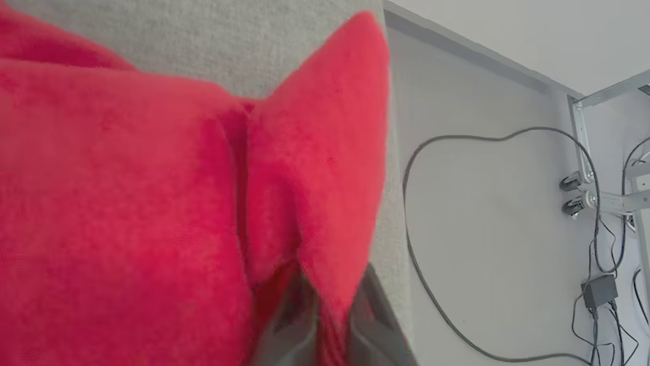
[INFO] the metal bracket at x=642, y=196 depth from viewpoint: 0.694m
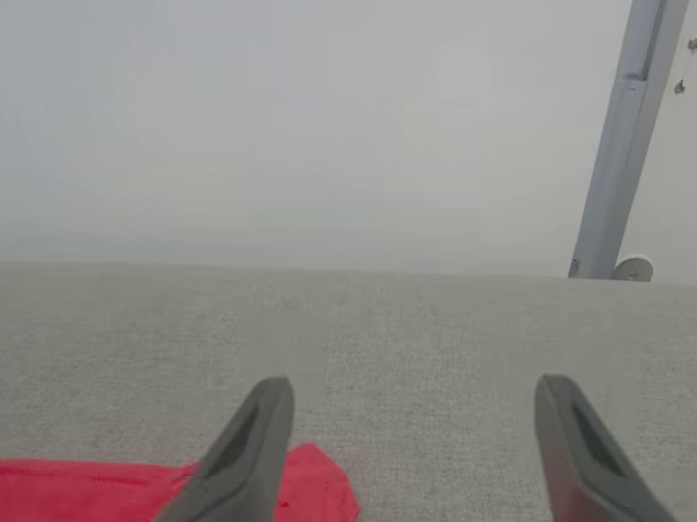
[INFO] the metal pole at x=645, y=62 depth from viewpoint: 0.530m
